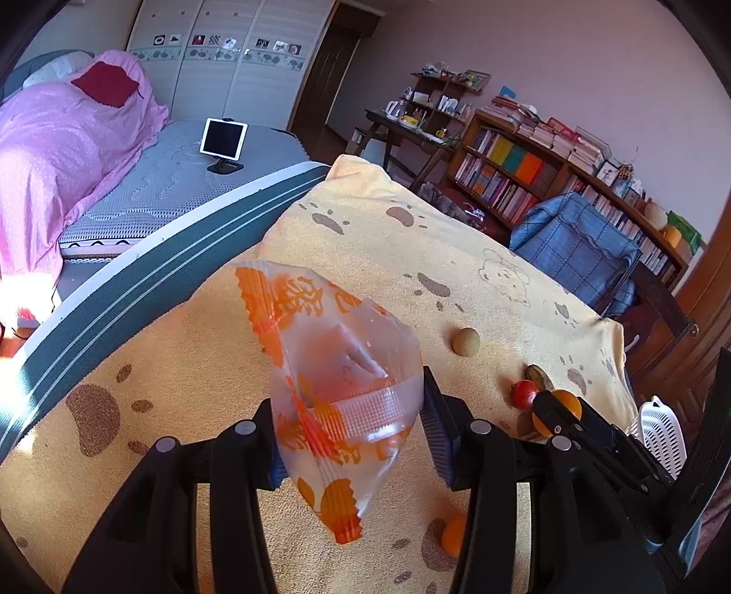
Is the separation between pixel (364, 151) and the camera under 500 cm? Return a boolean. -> True
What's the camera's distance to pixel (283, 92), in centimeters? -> 256.7 cm.
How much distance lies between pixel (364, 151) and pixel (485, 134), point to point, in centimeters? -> 150.6 cm.
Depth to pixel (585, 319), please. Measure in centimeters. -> 42.9 cm.
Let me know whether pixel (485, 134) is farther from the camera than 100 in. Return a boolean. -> False
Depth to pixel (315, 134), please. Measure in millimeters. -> 3752 mm.
